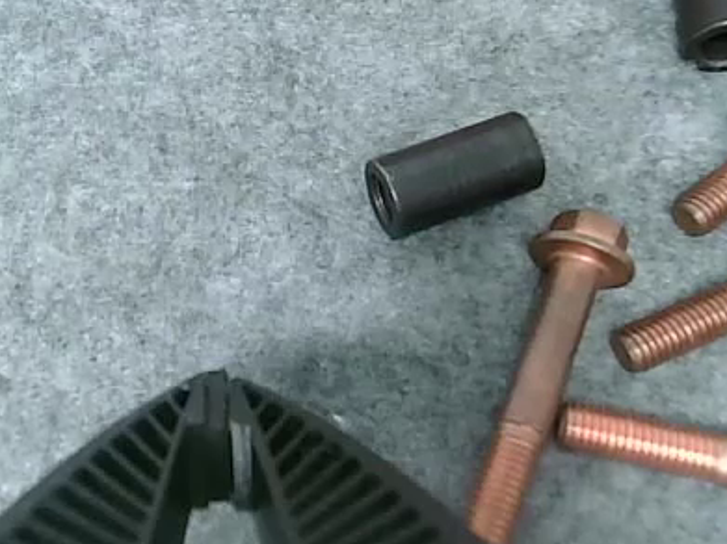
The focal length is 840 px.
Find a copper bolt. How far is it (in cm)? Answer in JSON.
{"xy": [582, 257], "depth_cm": 16.4}
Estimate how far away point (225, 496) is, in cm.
12.1
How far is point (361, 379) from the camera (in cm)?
17.1
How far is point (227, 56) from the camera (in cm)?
20.7
